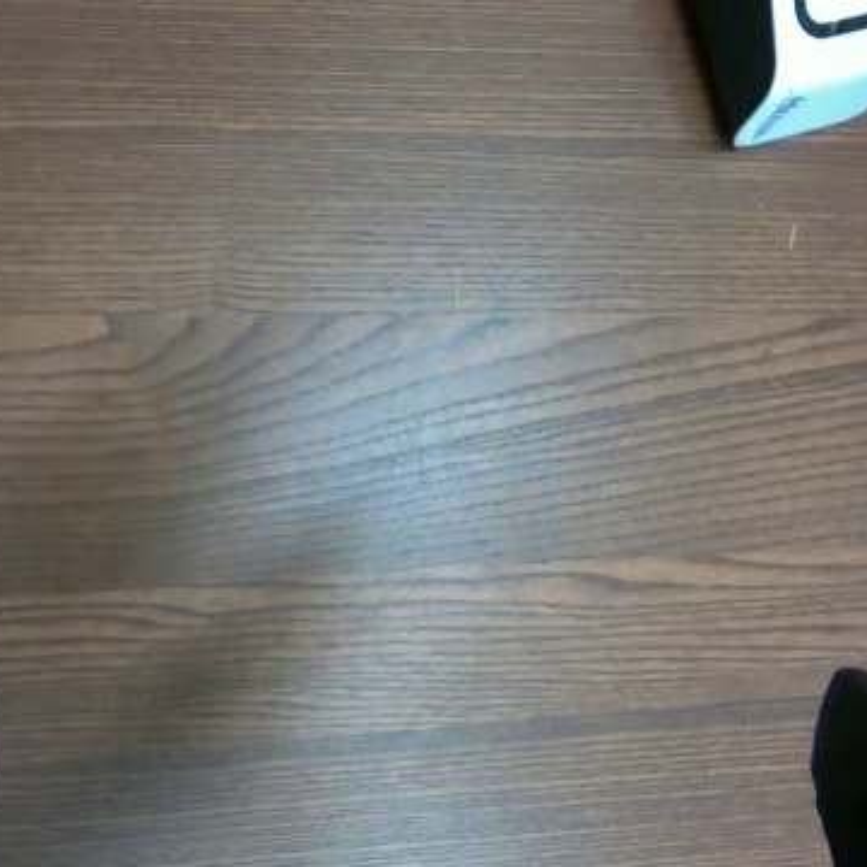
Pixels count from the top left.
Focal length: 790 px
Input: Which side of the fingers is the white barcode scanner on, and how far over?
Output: 18.6 cm to the right, approximately.
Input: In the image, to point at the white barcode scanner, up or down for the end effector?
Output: In the picture, up.
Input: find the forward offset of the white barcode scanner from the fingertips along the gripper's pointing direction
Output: Roughly 31.6 cm ahead of the tips.
